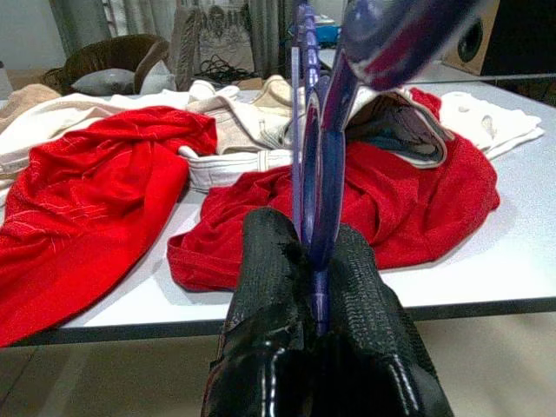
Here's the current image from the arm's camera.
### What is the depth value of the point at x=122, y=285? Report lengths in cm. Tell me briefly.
About 27.6 centimetres from the camera.

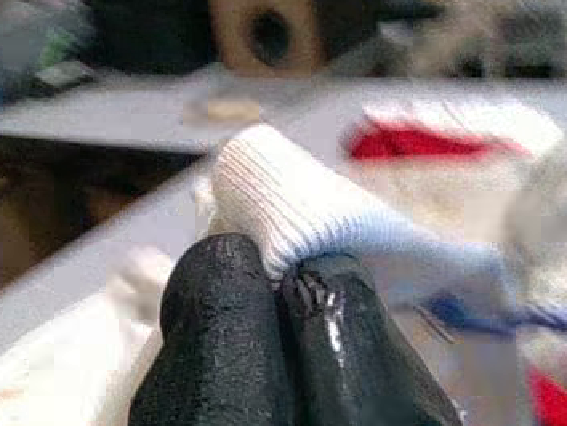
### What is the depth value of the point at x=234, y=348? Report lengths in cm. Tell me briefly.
About 6.6 centimetres from the camera.

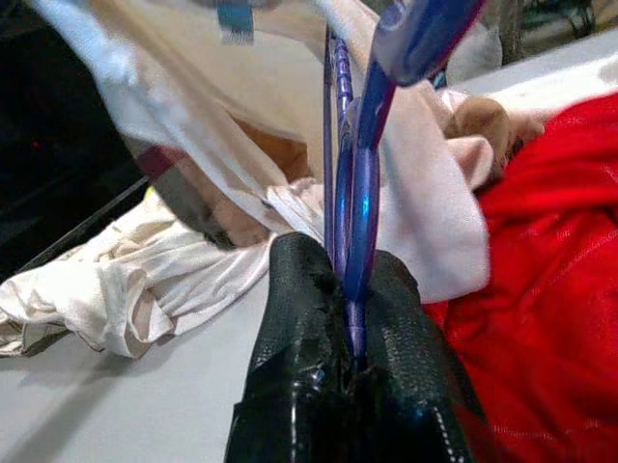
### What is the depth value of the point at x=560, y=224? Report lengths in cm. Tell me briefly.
About 20.1 centimetres from the camera.

